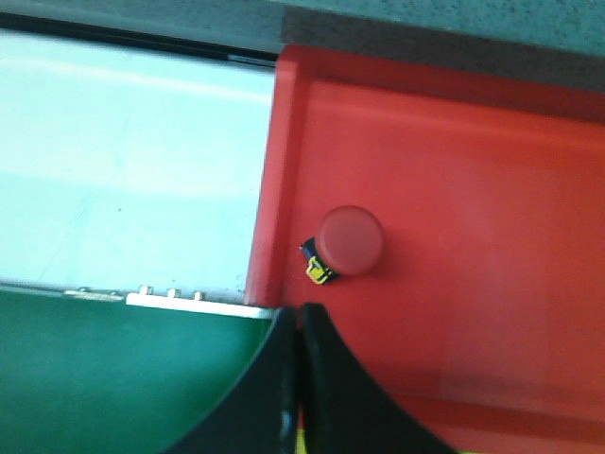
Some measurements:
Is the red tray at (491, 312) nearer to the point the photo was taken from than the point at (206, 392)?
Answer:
No
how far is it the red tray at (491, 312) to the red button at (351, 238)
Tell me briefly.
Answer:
I get 13.7 cm.
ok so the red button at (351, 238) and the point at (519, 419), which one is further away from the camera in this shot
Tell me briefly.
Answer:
The farther one is the point at (519, 419).
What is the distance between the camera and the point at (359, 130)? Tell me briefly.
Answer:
Roughly 34.0 cm.
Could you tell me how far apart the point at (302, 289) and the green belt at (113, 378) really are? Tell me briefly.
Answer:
~12.9 cm
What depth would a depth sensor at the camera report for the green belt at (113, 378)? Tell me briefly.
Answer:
23.6 cm.
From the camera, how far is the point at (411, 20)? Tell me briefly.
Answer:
Approximately 25.6 cm.
